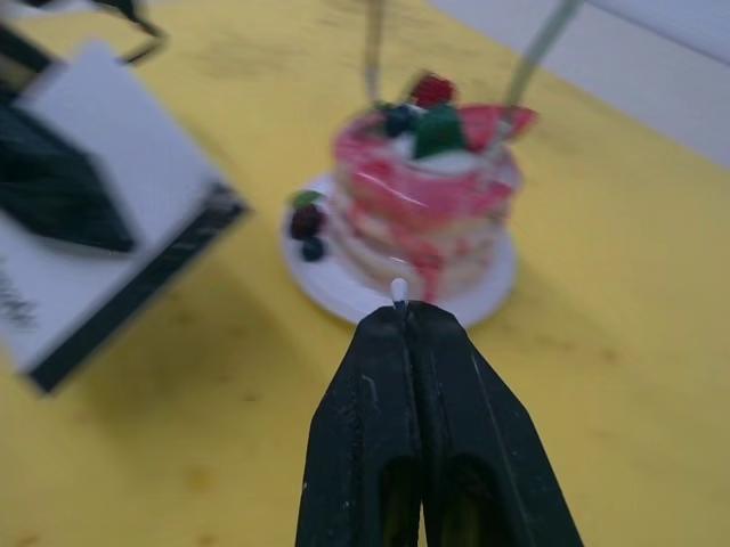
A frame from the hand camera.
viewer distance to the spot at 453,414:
63 mm
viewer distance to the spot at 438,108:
175 mm
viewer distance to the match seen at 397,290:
121 mm
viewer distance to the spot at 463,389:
67 mm
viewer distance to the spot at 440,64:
396 mm
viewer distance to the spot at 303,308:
219 mm
